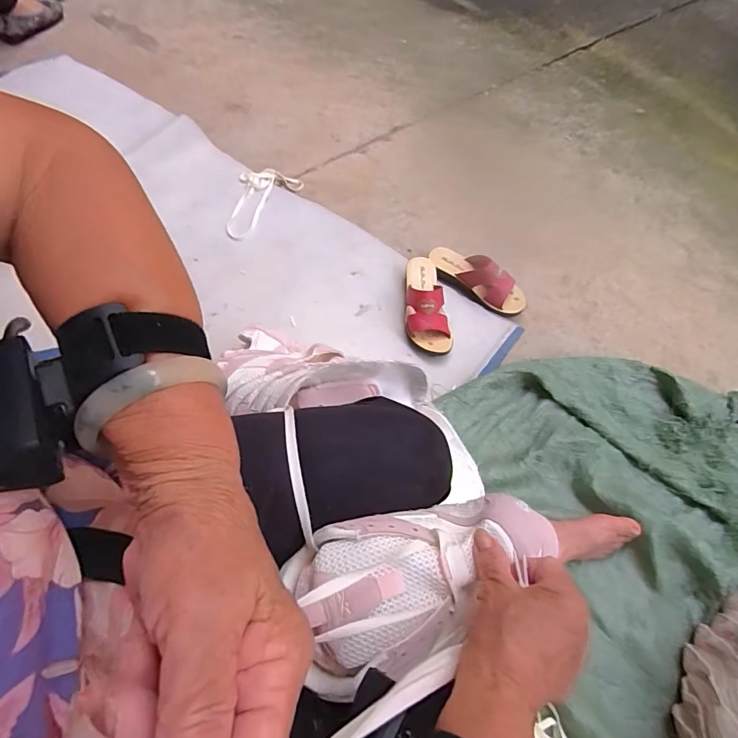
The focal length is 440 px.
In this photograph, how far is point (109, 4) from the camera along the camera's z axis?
1432mm

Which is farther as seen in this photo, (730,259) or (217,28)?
(217,28)

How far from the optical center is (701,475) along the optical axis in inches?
29.91

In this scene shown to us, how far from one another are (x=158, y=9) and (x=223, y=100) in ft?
1.83

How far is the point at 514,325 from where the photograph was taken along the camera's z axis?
0.92 meters

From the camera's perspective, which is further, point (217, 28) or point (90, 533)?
point (217, 28)

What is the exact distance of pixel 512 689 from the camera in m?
0.23

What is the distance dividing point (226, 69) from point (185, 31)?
11.09 inches

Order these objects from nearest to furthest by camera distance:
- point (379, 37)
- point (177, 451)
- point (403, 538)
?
point (177, 451), point (403, 538), point (379, 37)

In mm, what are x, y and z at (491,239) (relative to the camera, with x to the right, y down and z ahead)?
(289, -307, 1036)

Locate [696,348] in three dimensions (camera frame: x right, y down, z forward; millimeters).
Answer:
(688, -44, 919)

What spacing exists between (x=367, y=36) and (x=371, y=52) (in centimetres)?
12.4

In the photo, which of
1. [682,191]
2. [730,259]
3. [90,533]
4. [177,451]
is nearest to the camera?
[177,451]

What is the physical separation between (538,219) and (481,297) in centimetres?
32.1

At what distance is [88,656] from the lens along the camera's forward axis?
22.6 centimetres

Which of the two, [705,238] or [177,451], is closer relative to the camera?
[177,451]

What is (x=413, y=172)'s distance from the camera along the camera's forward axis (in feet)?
3.71

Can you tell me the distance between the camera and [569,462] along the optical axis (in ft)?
2.50

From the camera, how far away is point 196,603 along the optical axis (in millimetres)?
134

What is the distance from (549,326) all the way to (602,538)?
43.8cm

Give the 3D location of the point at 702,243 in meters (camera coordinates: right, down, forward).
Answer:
(0.815, -0.306, 1.070)

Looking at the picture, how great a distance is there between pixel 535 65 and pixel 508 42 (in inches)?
6.36

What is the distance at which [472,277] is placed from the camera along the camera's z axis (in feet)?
3.02
